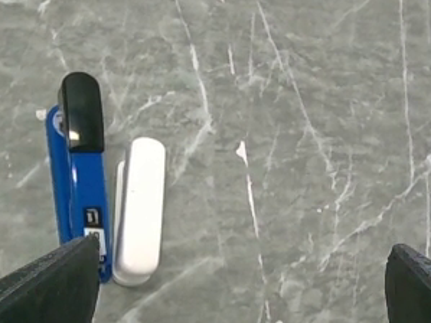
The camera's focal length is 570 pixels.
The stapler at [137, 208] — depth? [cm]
Close to 41.1 centimetres.
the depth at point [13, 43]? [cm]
The camera is 49.7 centimetres from point [13, 43].
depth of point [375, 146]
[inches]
Around 23.4 inches.
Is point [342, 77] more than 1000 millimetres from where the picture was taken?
no
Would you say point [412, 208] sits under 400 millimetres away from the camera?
no
